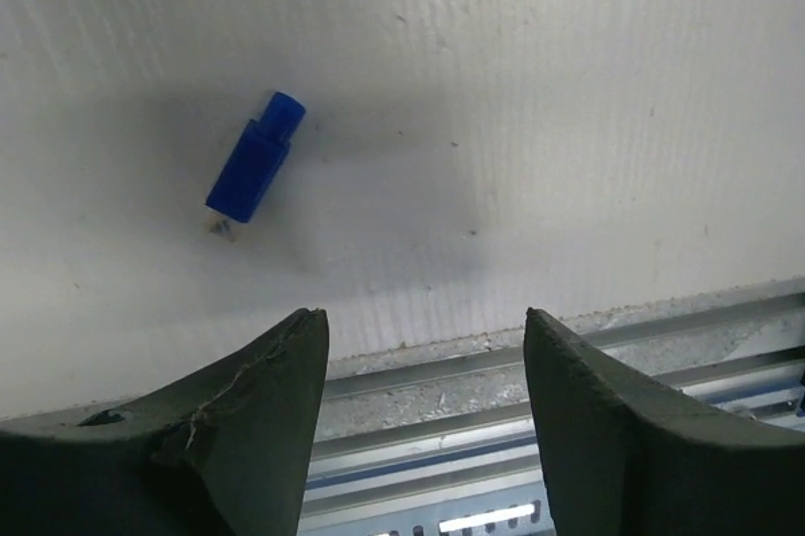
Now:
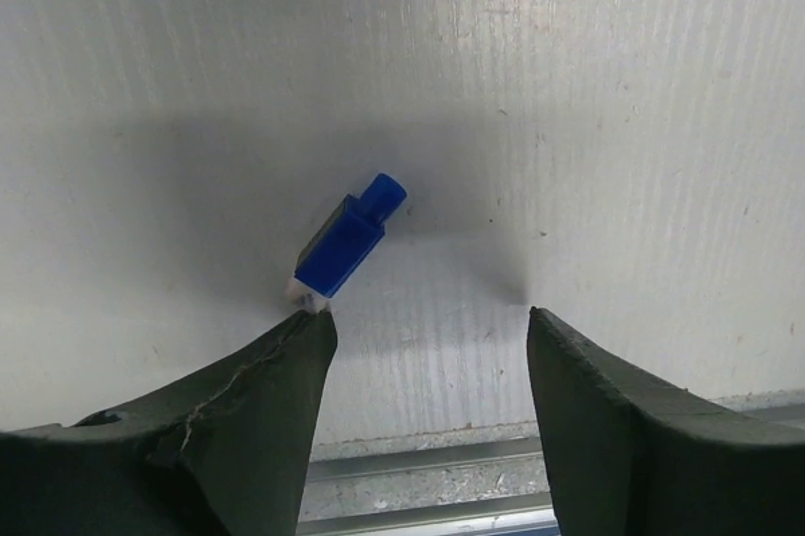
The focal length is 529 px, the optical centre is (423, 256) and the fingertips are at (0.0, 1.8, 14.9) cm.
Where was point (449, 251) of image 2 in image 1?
[363, 166]
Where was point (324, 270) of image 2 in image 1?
[235, 195]
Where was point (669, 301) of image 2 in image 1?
[586, 208]
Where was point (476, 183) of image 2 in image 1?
[381, 96]
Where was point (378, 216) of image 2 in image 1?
[280, 135]
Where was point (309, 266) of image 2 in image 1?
[220, 193]
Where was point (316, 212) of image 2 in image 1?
[221, 138]
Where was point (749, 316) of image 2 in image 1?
[664, 220]
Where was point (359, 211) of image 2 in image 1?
[260, 132]
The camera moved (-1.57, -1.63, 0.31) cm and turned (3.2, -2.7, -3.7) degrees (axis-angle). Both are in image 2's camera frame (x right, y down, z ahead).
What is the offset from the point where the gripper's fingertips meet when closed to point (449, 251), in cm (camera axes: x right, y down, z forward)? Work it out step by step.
Match in image 1: (363, 166)
Lens distortion: small
Corrected for the turn = (363, 166) rotated by (-3.2, 2.7, 3.7) degrees = (393, 194)
Disparity in y = 194 - 251 = -57 px
Pixels from centre = 194 - 256 = -62 px
Depth = (focal length · move down - pixels from centre · move ahead) / disparity = (529 · (-1.63) - (-62) · 0.31) / (-57) = (-862.27 - (-19.22)) / (-57) = -843.05 / (-57) = 14.8 cm
Right of the camera = (x - centre x) · depth / focal length = (449 - 423) · 14.8 / 529 = 0.7 cm
Down from the camera = (y - centre y) · depth / focal length = (251 - 256) · 14.8 / 529 = -0.1 cm
Offset = (right, down, depth) - fingertips = (0.7, -0.1, 14.8) - (0.0, 1.8, 14.9) = (0.7, -1.9, -0.1) cm
Would the fingertips close on that exact spot? maybe
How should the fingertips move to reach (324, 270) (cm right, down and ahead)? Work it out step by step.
Match in image 1: (235, 195)
Lens distortion: small
Corrected for the turn = (235, 195) rotated by (-3.2, 2.7, 3.7) degrees = (267, 215)
Disparity in x = 267 - 324 = -57 px
Pixels from centre = 267 - 423 = -156 px
Depth = (focal length · move right - pixels from centre · move ahead) / disparity = (529 · (-1.57) - (-156) · 0.31) / (-57) = (-830.53 - (-48.36)) / (-57) = -782.17 / (-57) = 13.7 cm
Right of the camera = (x - centre x) · depth / focal length = (324 - 423) · 13.7 / 529 = -2.6 cm
Down from the camera = (y - centre y) · depth / focal length = (270 - 256) · 13.7 / 529 = 0.4 cm
Offset = (right, down, depth) - fingertips = (-2.6, 0.4, 13.7) - (0.0, 1.8, 14.9) = (-2.6, -1.4, -1.2) cm
Would the fingertips close on that exact spot? no
